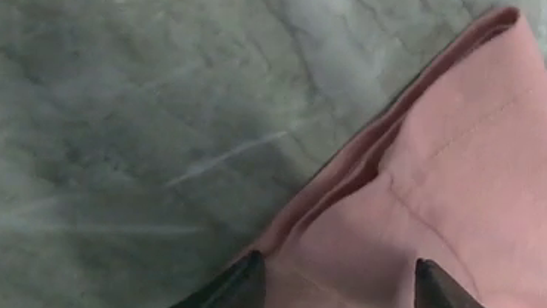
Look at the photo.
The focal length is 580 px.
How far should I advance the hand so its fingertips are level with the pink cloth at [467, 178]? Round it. 3 cm
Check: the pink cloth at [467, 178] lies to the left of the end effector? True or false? false
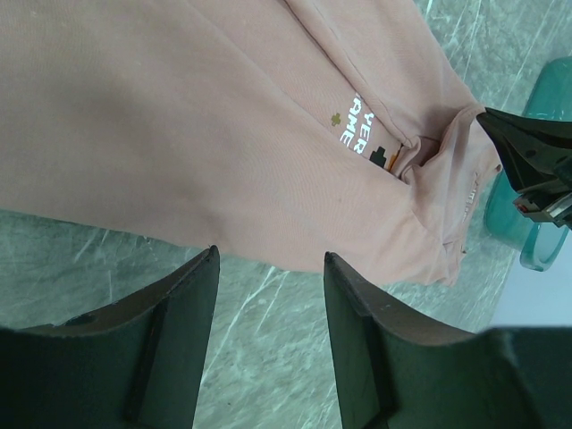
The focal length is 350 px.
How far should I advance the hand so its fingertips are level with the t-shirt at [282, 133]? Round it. 12 cm
